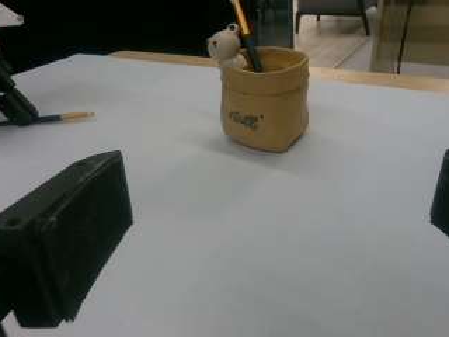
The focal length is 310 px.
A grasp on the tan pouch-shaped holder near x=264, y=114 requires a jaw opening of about 0.077 m.
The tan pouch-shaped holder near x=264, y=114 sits 0.262 m from the camera.
